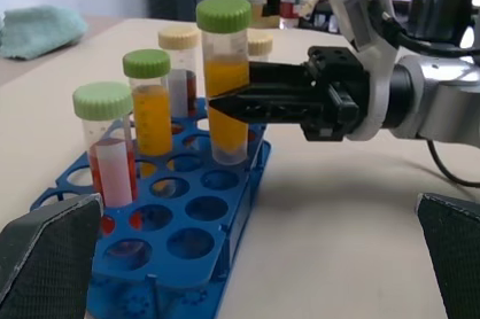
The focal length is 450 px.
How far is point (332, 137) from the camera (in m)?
0.320
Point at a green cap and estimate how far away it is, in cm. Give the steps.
Pixel: (222, 14)
Edges: (196, 15), (250, 15)
Apparent size = 250 - 196 = 54 px
Real size ~ 3.3 cm
Distance from the camera = focal length * real size / apparent size = 450 * 3.3 / 54 = 27.5 cm
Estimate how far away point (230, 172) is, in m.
0.329
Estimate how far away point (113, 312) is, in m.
0.265
